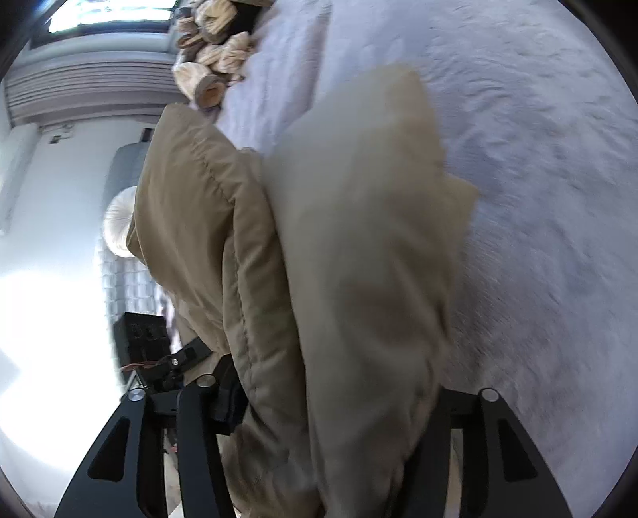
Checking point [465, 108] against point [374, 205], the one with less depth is point [374, 205].
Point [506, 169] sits 8cm from the camera.
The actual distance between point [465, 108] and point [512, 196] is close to 6cm.
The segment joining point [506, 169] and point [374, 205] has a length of 9cm.
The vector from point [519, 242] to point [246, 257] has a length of 12cm.
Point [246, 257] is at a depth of 8cm.
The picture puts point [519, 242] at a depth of 8cm.
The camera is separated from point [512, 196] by 8cm.
